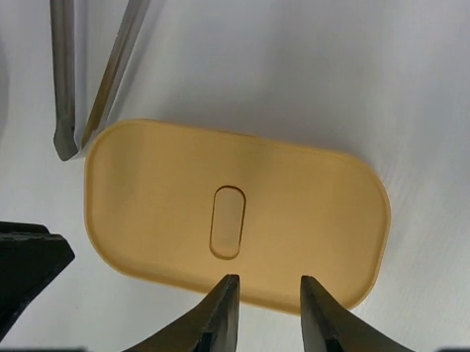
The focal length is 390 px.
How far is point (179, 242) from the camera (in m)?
0.242
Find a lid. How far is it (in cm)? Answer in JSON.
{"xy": [191, 206], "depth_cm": 23.5}
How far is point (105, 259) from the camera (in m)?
0.254
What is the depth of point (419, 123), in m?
0.247
